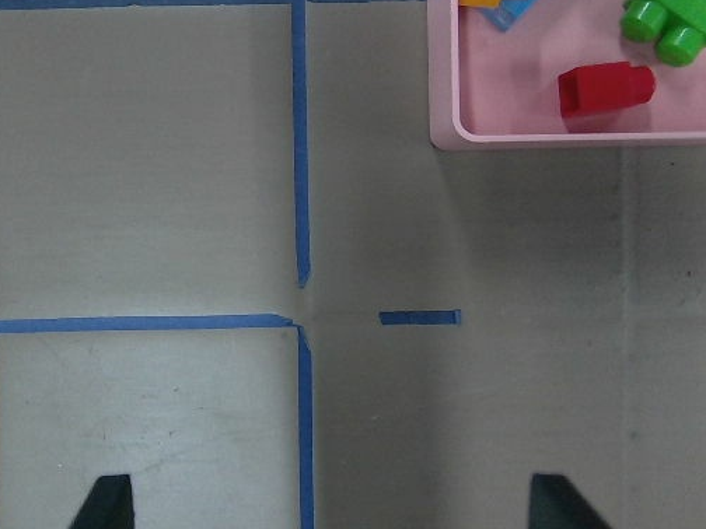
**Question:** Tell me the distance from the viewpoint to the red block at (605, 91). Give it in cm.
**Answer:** About 44.4 centimeters.

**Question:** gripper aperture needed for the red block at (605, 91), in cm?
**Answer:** About 3.5 centimeters.

